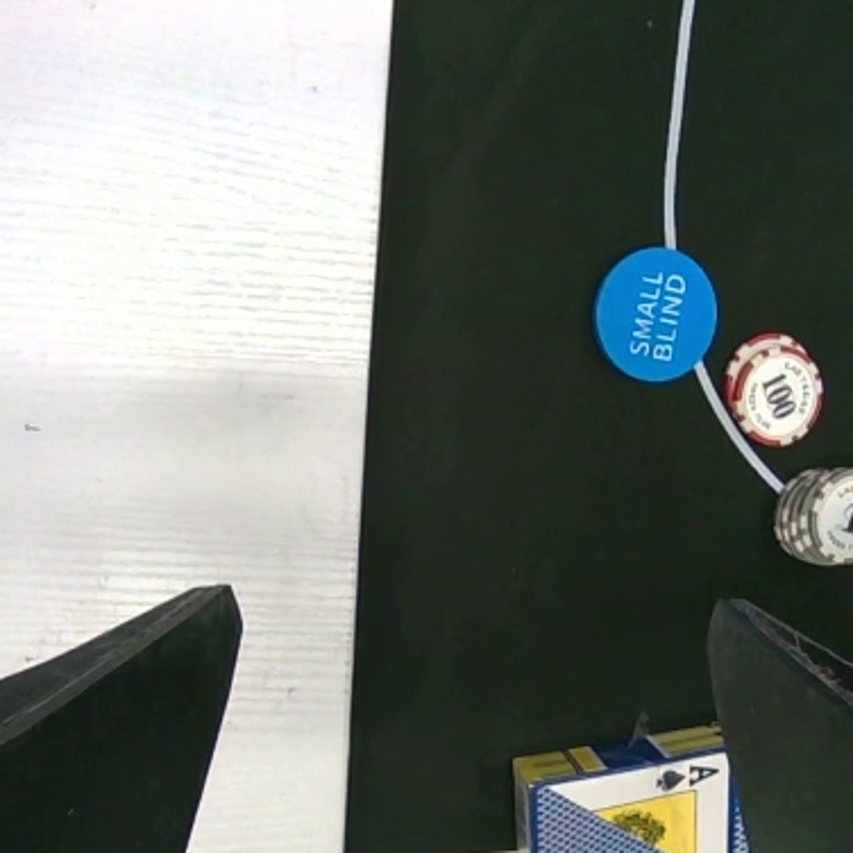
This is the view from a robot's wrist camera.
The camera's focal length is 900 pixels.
Q: For someone facing the lens head-on, which arm, left or right, would have to reach across their body to touch the blue small-blind disc at x=656, y=314?
A: right
Q: If you slide a sheet of paper up over the printed photo from its bottom edge, which of the deck at x=629, y=833 or the blue small-blind disc at x=656, y=314 gets hidden first?
A: the deck
Q: If a loop walks image rows from top to bottom, which of the grey chip at x=833, y=516 or the deck at x=629, y=833 does it hit last?
A: the deck
Q: If the photo were cut along a vertical line running between the blue small-blind disc at x=656, y=314 and the grey chip at x=833, y=516, which piece would hold the blue small-blind disc at x=656, y=314, the right or left one?
A: left
